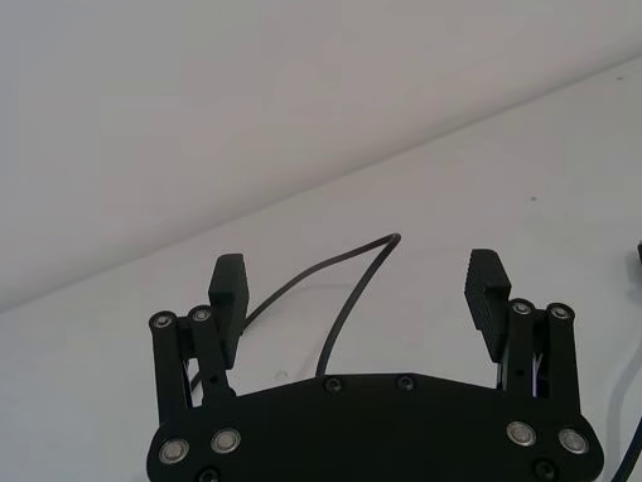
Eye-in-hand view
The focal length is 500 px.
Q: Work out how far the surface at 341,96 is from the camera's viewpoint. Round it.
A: 53 cm
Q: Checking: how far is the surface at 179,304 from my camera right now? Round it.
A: 45 cm
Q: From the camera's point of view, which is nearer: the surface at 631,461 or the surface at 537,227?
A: the surface at 631,461
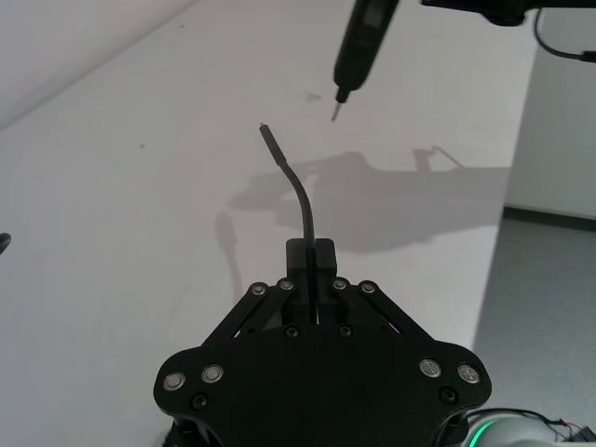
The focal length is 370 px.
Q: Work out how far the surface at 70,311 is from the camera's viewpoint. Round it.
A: 26 cm
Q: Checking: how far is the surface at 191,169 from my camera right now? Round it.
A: 34 cm
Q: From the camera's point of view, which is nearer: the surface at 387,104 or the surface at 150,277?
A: the surface at 150,277
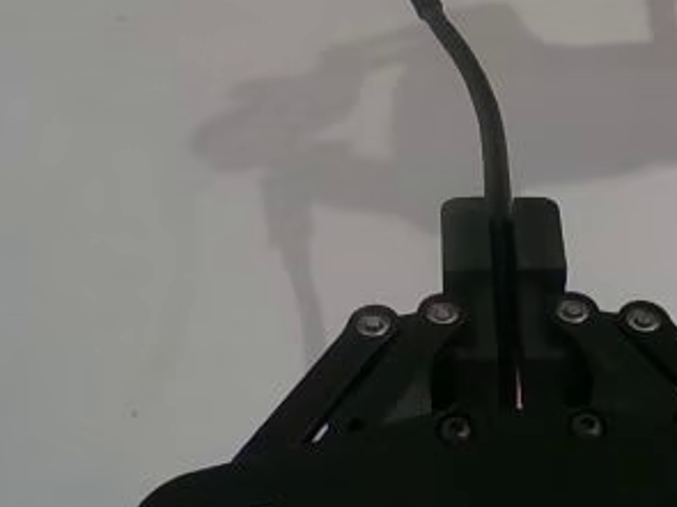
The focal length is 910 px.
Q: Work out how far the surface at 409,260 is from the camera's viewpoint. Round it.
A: 28 cm
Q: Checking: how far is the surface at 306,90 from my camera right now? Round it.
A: 33 cm
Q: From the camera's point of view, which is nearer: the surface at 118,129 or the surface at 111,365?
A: the surface at 111,365
